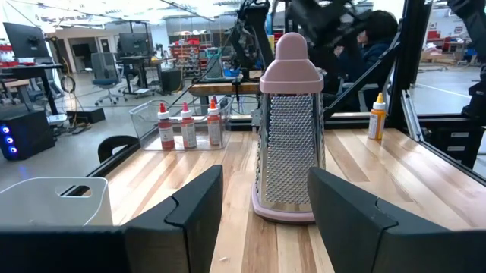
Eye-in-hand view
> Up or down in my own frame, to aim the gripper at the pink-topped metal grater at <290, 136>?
down
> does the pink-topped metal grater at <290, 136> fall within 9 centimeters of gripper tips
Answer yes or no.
no
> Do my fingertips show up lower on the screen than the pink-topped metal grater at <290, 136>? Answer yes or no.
yes
